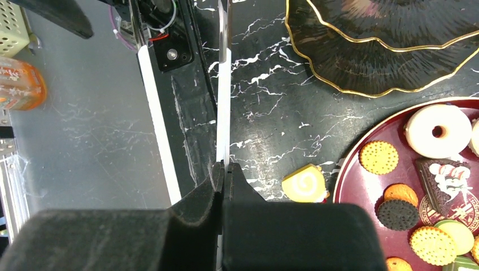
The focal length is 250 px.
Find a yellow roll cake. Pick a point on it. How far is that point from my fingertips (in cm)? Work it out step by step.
Where the fingertips would meet: at (226, 167), depth ~ 14.9 cm
Yellow roll cake: at (306, 183), depth ~ 34.8 cm
Forward = object depth - fingertip depth = 34.8 - 14.9 = 19.9 cm
Right of the fingertips ~ 10.2 cm
Down from the fingertips ~ 4.7 cm
Total distance = sqrt(forward**2 + right**2 + down**2) = sqrt(19.9**2 + 10.2**2 + 4.7**2) = 22.9 cm
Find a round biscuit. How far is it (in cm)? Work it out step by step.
Position in the image: (378, 156)
Edge pixels: (378, 140), (378, 174)
Apparent size = 174 - 140 = 34 px
Physical size ~ 4.8 cm
Depth = focal length * physical size / apparent size = 250 * 4.8 / 34 = 35.3 cm
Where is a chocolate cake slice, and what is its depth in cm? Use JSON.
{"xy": [446, 177], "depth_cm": 29.3}
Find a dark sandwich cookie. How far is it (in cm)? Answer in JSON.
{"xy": [398, 214], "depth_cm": 33.2}
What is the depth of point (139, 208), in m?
0.474
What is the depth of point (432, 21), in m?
0.220
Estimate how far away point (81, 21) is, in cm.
16.5
